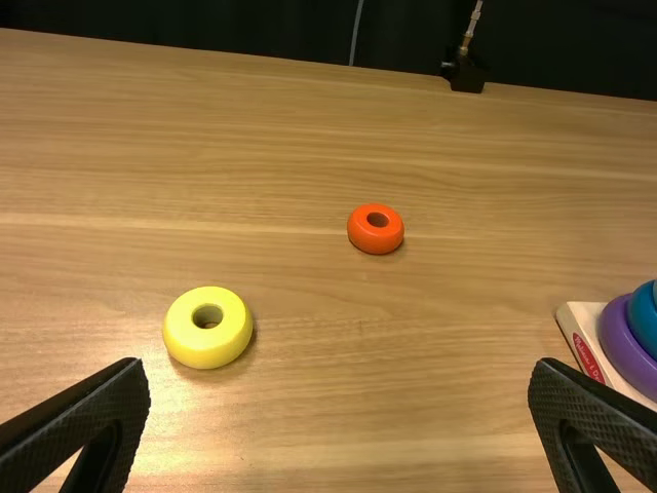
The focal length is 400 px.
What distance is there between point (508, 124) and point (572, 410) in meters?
0.507

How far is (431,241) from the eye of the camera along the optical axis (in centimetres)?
32.4

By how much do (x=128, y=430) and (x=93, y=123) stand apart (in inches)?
15.30

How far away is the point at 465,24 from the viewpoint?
61.8cm

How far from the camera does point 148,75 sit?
18.36 inches

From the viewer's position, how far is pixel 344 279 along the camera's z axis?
28.1 cm

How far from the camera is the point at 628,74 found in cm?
69.8

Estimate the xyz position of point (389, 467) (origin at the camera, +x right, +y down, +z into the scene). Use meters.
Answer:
(0.028, 0.110, 0.196)

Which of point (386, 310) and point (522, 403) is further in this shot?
point (386, 310)

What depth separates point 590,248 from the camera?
1.136 ft

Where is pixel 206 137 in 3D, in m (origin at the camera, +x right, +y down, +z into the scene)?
(-0.121, -0.104, 0.388)

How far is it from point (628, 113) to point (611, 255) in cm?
38.4

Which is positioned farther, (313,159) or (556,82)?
(556,82)

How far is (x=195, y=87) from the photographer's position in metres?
0.459

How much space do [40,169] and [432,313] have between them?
0.324 meters

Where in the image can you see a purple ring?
(621, 345)

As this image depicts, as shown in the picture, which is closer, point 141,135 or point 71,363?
point 71,363

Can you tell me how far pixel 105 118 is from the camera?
38.7 centimetres
